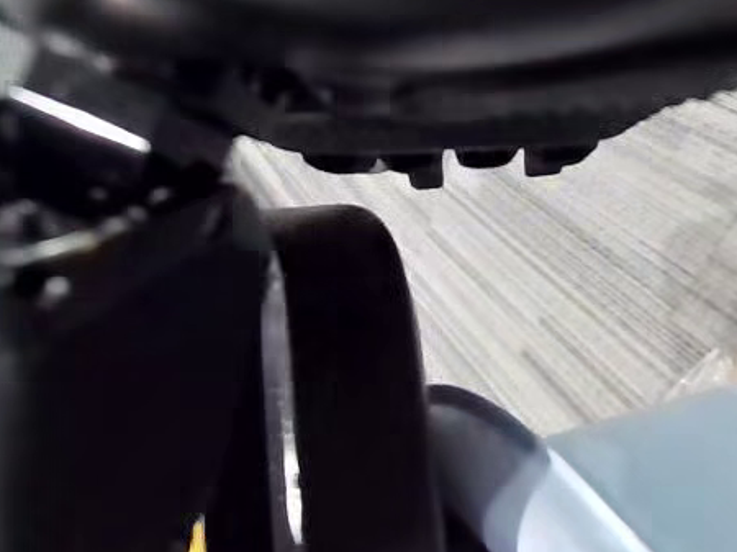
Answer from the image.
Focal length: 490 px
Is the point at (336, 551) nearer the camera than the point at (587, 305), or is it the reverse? point at (336, 551)
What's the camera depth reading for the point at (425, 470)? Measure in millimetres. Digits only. 101
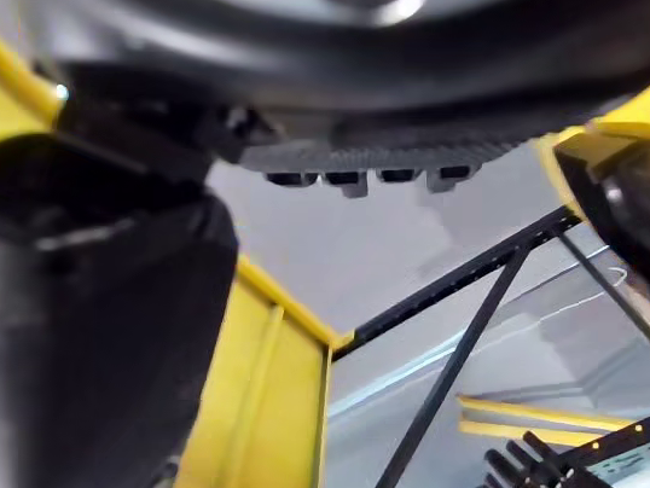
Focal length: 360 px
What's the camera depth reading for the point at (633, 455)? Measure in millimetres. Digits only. 486
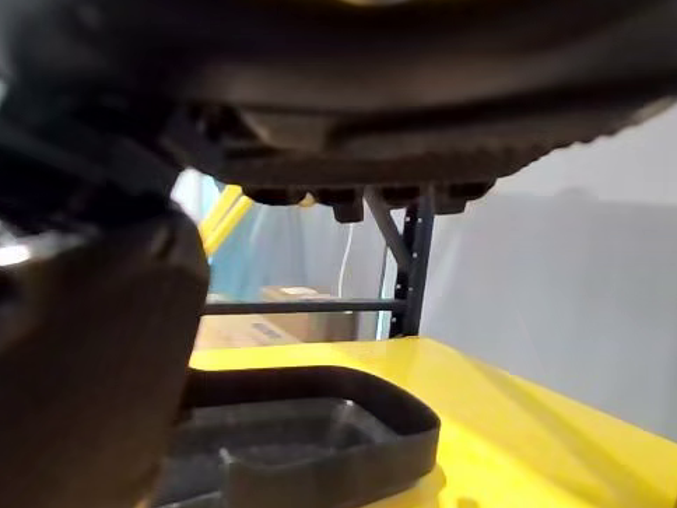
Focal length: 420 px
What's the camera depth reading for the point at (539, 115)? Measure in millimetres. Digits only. 62
